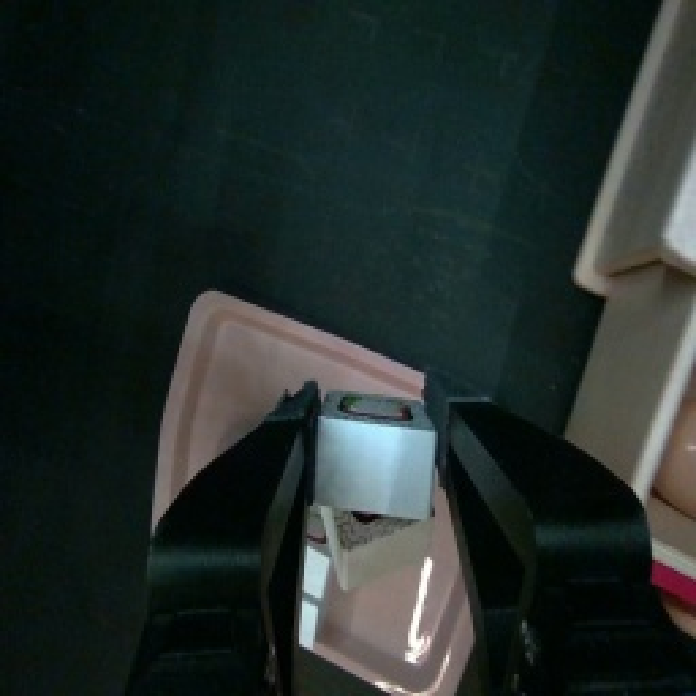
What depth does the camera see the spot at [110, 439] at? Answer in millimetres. roughly 324 millimetres
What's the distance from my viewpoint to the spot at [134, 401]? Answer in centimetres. roughly 31.9 centimetres
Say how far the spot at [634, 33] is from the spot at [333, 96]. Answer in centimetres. roughly 17.6 centimetres
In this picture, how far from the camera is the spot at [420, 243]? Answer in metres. roughly 0.267 metres
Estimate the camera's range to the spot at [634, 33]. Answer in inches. roughly 9.3 inches
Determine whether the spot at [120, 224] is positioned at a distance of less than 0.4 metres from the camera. yes
